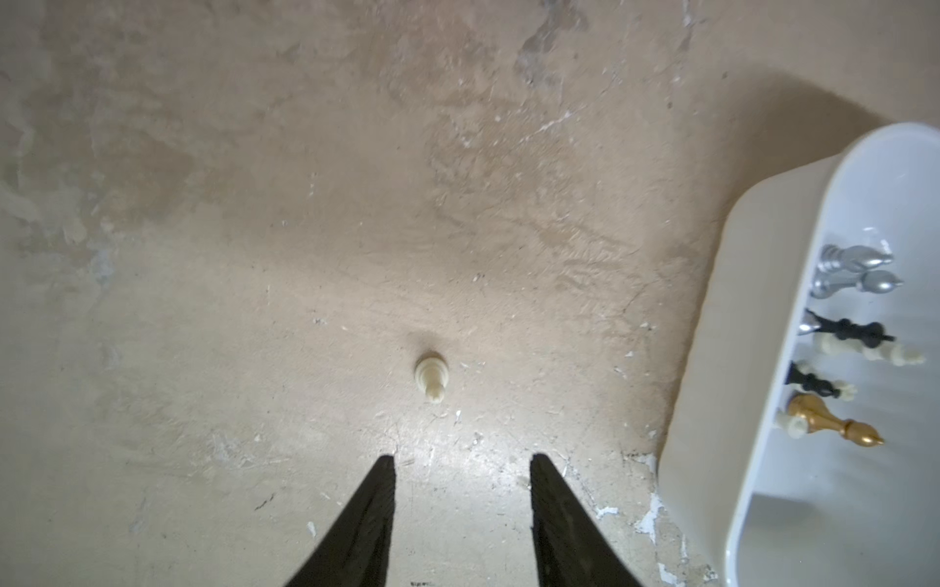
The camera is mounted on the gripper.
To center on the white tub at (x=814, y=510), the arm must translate right.
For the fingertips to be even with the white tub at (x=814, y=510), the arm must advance 0.079 m.
